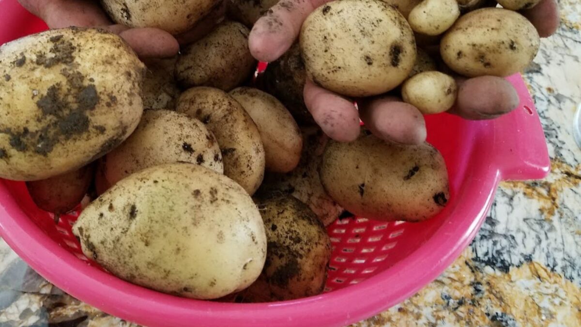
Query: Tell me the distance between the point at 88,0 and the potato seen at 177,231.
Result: 0.178 m.
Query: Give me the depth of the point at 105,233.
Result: 0.378 m.
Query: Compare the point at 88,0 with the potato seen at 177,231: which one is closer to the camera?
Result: The potato seen at 177,231.
